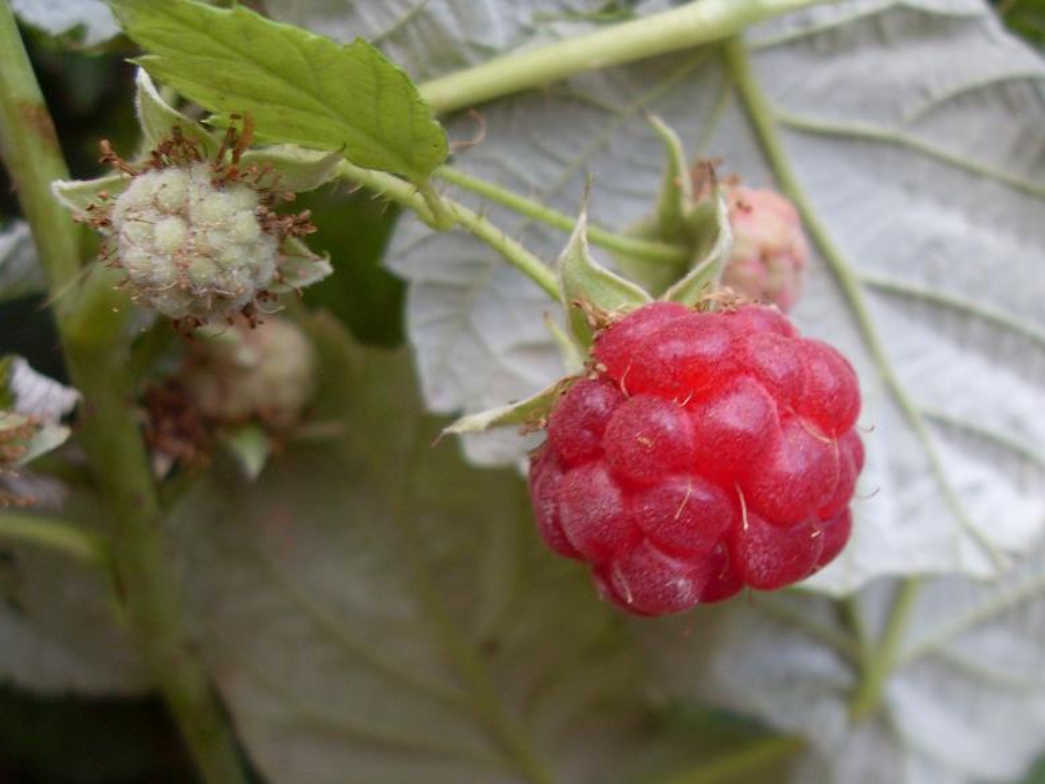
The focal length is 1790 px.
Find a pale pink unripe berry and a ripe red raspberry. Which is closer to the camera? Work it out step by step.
Pale pink unripe berry: at (253, 373), depth ≈ 12.2 cm
Ripe red raspberry: at (700, 458), depth ≈ 9.2 cm
Comparison: 9.2 < 12.2
Closer: ripe red raspberry
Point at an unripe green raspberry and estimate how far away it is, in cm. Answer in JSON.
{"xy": [192, 243], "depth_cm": 9.1}
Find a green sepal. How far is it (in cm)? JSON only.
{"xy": [591, 285], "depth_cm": 9.8}
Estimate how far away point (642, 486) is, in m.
0.09
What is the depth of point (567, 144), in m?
0.12
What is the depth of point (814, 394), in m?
0.09
